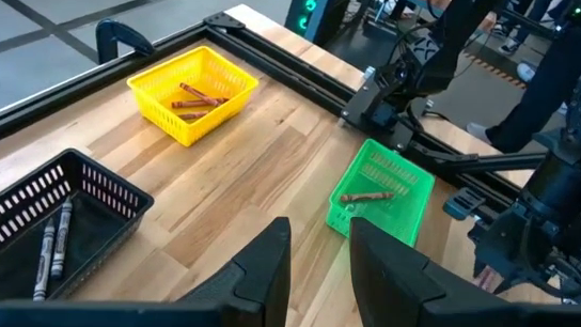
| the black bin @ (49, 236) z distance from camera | 34.2 cm |
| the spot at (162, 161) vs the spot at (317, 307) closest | the spot at (317, 307) |
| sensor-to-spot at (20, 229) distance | 33.9 cm |
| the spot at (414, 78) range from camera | 51.9 cm |
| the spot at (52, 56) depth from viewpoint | 173.2 cm |
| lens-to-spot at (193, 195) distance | 43.3 cm |
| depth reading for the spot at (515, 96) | 272.7 cm |
